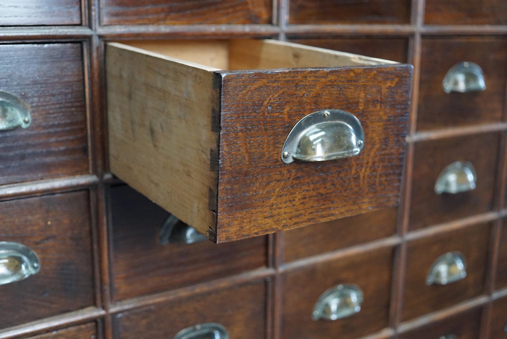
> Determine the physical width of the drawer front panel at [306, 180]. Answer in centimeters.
About 18.5 centimetres.
